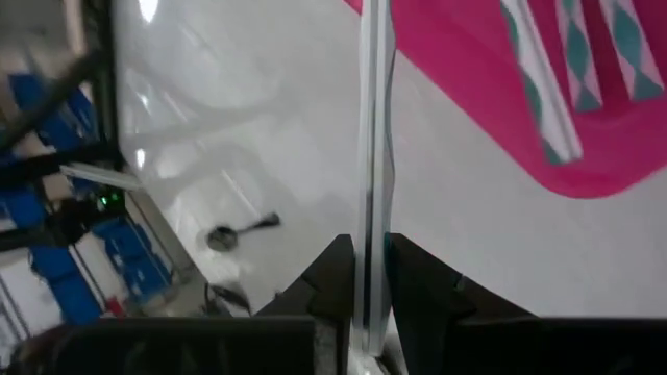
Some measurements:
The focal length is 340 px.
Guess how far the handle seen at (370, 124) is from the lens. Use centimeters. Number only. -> 8.8
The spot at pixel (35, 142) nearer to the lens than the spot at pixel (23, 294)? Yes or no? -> Yes
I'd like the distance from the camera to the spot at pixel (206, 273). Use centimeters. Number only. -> 60.8
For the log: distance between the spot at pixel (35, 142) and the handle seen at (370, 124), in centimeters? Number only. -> 71.3
